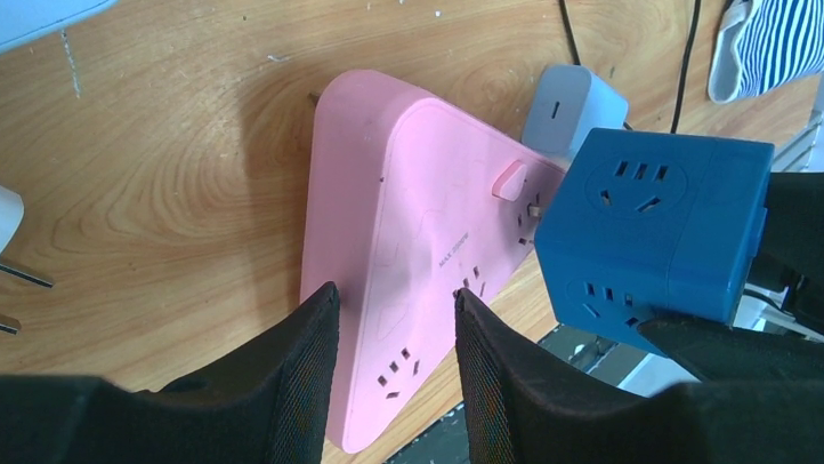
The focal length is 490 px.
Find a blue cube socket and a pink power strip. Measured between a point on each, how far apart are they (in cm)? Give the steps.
Blue cube socket: at (649, 230), depth ≈ 15.2 cm
Pink power strip: at (427, 184), depth ≈ 13.8 cm
Difference in the image plane ≈ 7.1 cm
Depth difference = 15.2 - 13.8 = 1.4 cm
Distance = √(difference in the image plane² + depth difference²) = √(7.1² + 1.4²) = 7.2 cm
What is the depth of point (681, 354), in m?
0.151
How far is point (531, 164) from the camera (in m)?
0.180
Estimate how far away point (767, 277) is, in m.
0.208
